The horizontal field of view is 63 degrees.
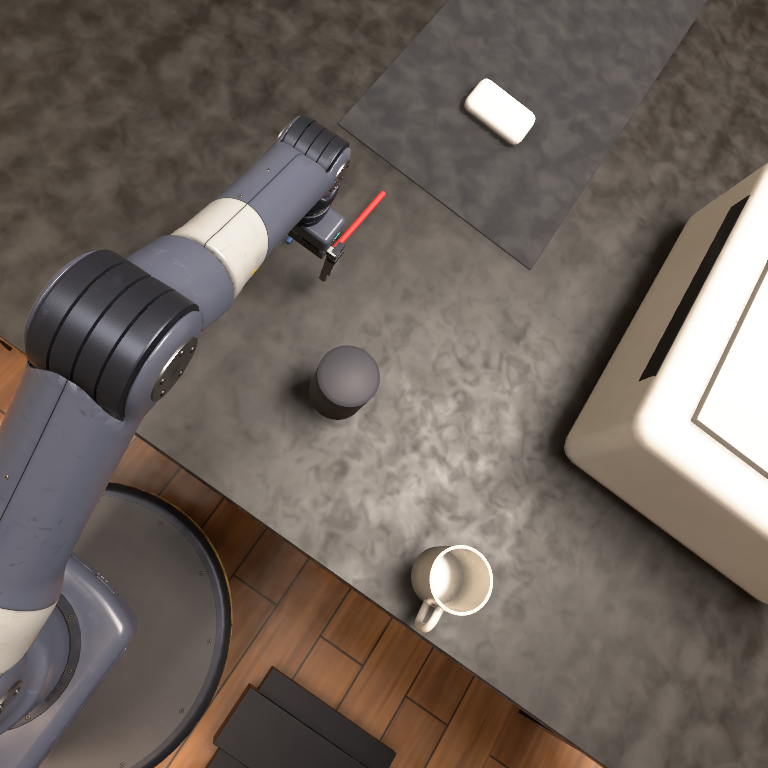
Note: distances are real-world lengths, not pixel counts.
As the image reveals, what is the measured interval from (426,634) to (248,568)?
2.540 ft

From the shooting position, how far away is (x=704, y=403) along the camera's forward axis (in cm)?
78.9

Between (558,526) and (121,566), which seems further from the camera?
(121,566)

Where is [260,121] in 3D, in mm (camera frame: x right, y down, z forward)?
(-196, -417, 997)

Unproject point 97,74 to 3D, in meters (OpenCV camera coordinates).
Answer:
(-0.434, -0.469, 0.950)

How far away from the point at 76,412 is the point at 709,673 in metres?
0.976

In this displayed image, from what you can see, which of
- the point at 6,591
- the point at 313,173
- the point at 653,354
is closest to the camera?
the point at 6,591

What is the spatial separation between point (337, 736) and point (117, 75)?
1.417 m

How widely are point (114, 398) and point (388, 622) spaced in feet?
4.308

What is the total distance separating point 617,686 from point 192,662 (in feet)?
2.572

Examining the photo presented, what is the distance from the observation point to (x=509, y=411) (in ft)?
3.213

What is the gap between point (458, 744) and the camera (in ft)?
5.075

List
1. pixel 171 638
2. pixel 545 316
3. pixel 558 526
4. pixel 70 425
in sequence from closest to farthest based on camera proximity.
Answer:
1. pixel 70 425
2. pixel 558 526
3. pixel 545 316
4. pixel 171 638

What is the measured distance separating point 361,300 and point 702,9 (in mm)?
1017

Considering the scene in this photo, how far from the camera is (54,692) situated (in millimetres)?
704

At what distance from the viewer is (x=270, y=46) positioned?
103.5 cm

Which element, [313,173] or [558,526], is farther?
[558,526]

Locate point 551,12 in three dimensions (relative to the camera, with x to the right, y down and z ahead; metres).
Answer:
(0.320, -0.710, 1.197)

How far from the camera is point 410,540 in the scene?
0.893 m

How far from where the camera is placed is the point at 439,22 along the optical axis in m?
1.126

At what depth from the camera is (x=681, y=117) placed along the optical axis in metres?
1.220

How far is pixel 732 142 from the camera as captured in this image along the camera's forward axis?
4.056ft

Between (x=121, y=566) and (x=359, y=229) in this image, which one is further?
(x=121, y=566)
